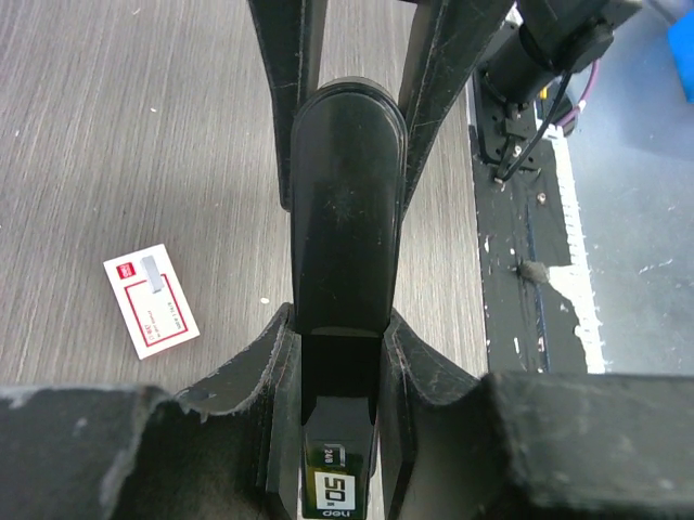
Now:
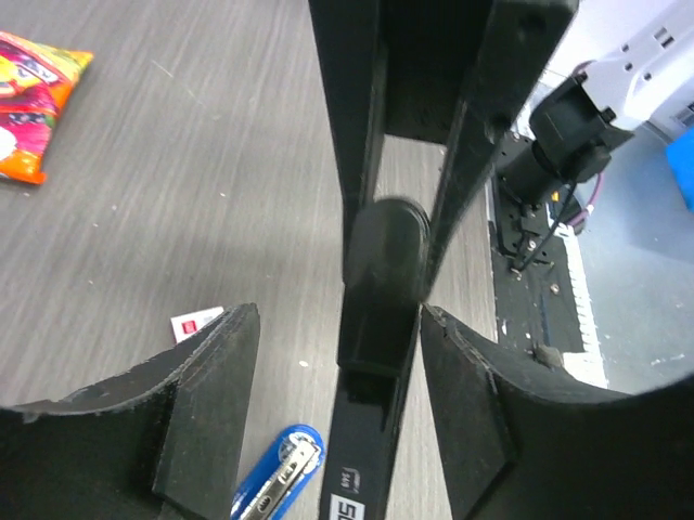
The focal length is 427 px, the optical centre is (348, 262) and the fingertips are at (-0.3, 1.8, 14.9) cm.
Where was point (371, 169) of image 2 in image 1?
[311, 43]
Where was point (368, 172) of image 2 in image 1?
[307, 49]
